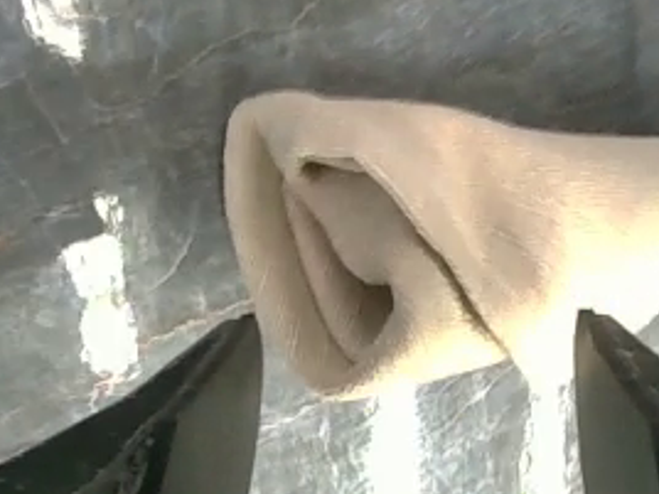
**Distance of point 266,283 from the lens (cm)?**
About 17.3 centimeters from the camera.

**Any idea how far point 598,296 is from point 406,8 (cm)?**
roughly 6.8 centimeters

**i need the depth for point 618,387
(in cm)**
It's about 11.3 centimeters away.

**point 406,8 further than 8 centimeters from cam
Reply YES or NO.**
YES

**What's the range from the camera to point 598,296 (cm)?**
Looks like 17.3 centimeters.

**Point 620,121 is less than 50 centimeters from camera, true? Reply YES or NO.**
YES

